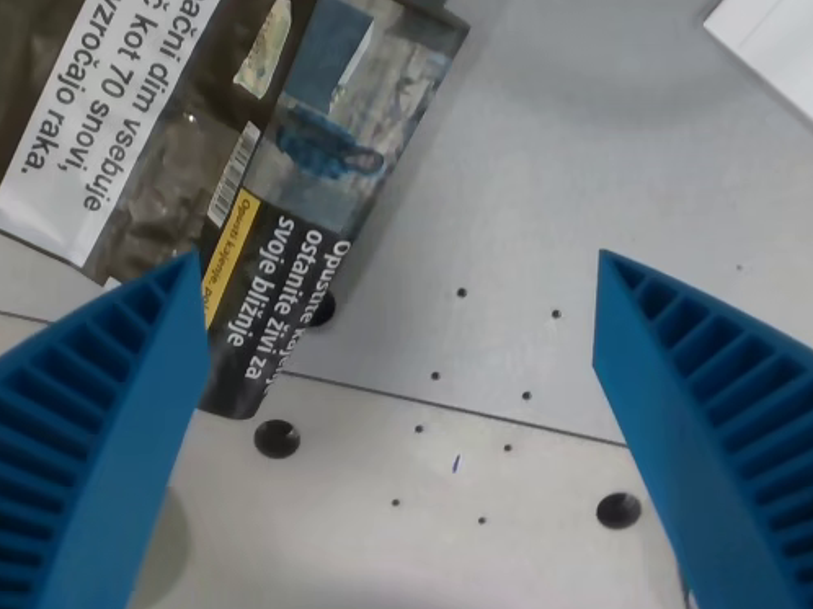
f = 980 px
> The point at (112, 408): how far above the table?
Measured up from the table, the point at (112, 408) is at 8.7 inches.
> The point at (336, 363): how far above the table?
Measured up from the table, the point at (336, 363) is at 0.0 inches.
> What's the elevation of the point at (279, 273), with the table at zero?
The point at (279, 273) is 1.5 inches above the table.
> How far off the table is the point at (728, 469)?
Measured up from the table, the point at (728, 469) is at 9.2 inches.
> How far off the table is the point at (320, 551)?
The point at (320, 551) is 0.0 inches above the table.
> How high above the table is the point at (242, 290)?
Relative to the table, the height of the point at (242, 290) is 1.5 inches.
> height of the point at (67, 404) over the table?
Relative to the table, the height of the point at (67, 404) is 8.8 inches.
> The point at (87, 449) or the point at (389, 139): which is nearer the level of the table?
Of the point at (87, 449) and the point at (389, 139), the point at (389, 139) is lower.
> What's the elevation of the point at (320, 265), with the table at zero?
Relative to the table, the height of the point at (320, 265) is 1.4 inches.
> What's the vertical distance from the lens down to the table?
The camera is 12.6 inches above the table.
